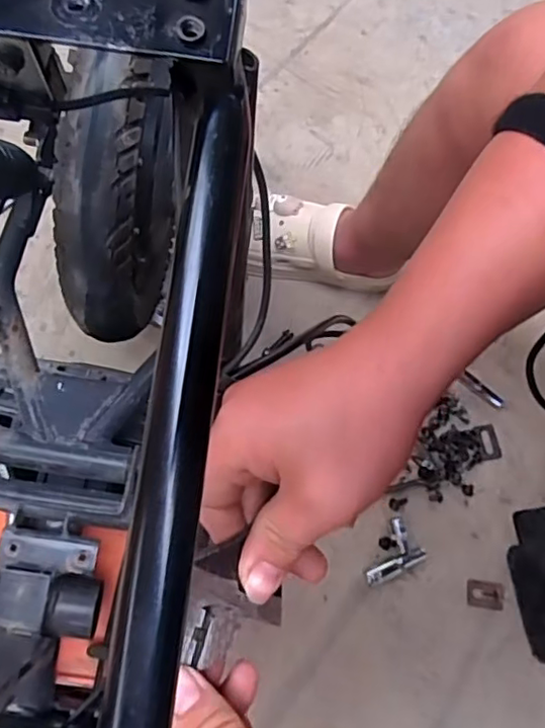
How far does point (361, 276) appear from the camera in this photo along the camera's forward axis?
796 mm

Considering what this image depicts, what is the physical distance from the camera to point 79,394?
1.611 ft

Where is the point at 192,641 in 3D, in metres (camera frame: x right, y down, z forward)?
(-0.035, 0.111, 0.271)

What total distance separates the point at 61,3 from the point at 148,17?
2.7cm

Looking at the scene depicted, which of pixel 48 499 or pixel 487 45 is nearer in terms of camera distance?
pixel 487 45

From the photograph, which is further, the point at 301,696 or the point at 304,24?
the point at 304,24

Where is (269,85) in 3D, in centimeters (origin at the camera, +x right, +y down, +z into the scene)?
(-0.5, -44.0, 87.9)

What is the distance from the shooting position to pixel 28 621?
1.417ft

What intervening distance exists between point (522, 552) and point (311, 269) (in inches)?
15.76

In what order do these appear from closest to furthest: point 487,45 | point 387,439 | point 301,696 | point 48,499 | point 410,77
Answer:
point 387,439 < point 487,45 < point 48,499 < point 301,696 < point 410,77

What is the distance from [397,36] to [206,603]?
0.924m

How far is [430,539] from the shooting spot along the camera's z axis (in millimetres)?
790

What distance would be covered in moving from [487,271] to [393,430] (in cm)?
8.0

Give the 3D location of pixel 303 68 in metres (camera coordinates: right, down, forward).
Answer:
(0.049, -0.472, 0.888)

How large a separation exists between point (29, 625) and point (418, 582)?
0.489 metres

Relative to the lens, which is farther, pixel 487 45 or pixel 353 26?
pixel 353 26

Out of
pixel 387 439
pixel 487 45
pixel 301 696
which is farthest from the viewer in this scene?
pixel 301 696

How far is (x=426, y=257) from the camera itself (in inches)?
10.47

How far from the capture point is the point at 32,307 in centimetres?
78.9

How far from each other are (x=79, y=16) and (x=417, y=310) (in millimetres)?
179

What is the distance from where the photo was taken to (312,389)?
270 mm

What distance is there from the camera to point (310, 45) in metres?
0.900

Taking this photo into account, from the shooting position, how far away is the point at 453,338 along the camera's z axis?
270 millimetres
